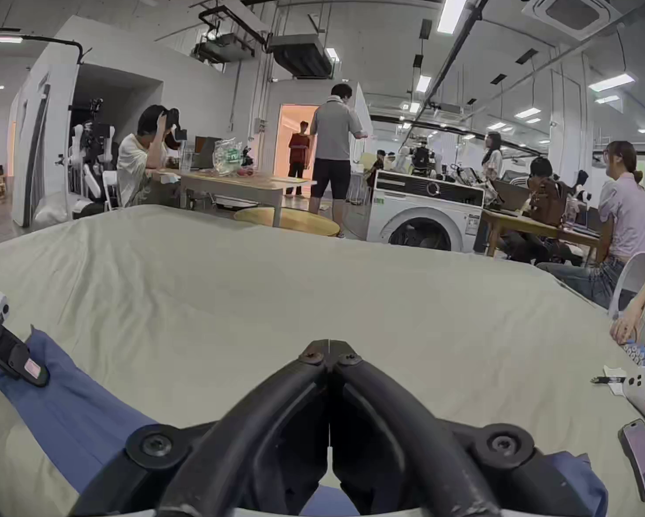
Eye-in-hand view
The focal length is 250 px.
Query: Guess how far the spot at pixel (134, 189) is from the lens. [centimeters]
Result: I'd say 131.3 centimeters.
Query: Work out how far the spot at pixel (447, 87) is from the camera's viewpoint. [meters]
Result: Somewhere near 5.967 meters.
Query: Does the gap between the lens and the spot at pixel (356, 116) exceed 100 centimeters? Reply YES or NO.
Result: YES
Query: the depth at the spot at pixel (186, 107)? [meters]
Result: 4.120 meters.
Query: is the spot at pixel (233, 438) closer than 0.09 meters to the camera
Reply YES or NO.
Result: YES
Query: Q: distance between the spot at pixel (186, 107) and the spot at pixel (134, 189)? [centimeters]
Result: Approximately 422.7 centimeters.
